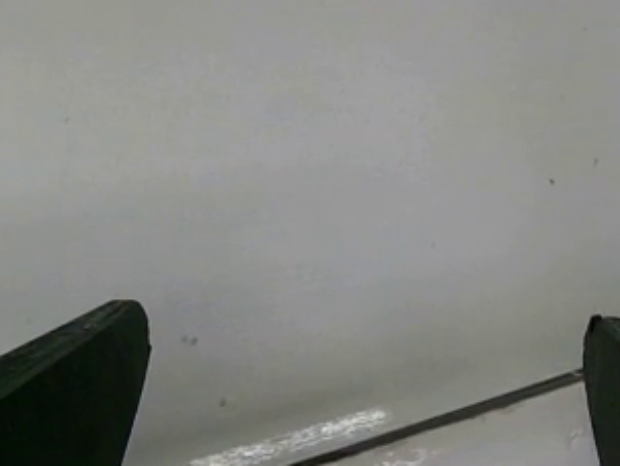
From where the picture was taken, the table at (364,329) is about 48.3 cm away.
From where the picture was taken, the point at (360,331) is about 48.1 cm away.
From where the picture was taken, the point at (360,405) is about 48.4 cm away.
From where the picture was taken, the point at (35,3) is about 38.8 cm away.
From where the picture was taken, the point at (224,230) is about 43.7 cm away.
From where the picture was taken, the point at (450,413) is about 51.7 cm away.
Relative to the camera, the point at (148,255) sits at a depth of 41.9 cm.
